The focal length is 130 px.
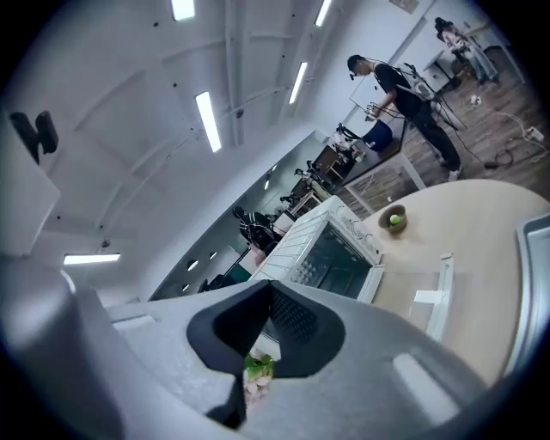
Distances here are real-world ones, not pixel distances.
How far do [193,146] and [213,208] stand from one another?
1.603 metres

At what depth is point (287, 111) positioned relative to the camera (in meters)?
3.992

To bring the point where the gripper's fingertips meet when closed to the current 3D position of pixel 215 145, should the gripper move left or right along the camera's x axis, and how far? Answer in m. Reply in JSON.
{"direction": "left", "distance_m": 1.151}

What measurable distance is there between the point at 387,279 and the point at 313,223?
0.912 ft

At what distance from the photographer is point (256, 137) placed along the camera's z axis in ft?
12.592

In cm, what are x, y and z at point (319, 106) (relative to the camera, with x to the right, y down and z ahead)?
(165.2, -398.6, 363.0)

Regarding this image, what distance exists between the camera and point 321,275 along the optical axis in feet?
1.670

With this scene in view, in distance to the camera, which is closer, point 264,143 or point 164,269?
point 164,269

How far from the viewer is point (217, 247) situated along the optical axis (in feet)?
13.746

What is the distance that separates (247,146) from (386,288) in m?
4.344

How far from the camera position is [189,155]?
2.636 meters

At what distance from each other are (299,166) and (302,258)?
516.6 cm

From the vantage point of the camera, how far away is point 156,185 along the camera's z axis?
2.372 m

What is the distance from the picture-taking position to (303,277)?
0.513 metres

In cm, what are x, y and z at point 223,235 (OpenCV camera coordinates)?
(-170.2, 58.2, 425.7)

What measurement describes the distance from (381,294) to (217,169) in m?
3.905

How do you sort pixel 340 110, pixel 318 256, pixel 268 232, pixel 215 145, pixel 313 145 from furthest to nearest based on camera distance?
pixel 313 145 > pixel 340 110 > pixel 215 145 > pixel 268 232 > pixel 318 256

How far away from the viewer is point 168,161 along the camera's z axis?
227.0 centimetres

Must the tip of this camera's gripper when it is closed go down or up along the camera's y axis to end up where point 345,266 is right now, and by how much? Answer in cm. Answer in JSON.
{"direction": "down", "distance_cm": 12.9}

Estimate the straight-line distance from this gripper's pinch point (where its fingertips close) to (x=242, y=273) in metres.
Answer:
3.213

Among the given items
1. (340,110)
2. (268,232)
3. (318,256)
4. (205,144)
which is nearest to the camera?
(318,256)

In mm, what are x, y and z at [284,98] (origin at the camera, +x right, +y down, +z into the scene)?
(364, -3882, 3321)

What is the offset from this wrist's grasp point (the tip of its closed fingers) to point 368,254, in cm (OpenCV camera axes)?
(28.6, 5.5, 21.6)

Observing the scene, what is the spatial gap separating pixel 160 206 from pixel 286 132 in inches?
182.14

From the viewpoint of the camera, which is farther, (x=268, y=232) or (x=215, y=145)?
(x=215, y=145)

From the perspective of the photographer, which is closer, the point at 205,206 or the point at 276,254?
the point at 276,254

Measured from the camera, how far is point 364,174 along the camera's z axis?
1.065 m
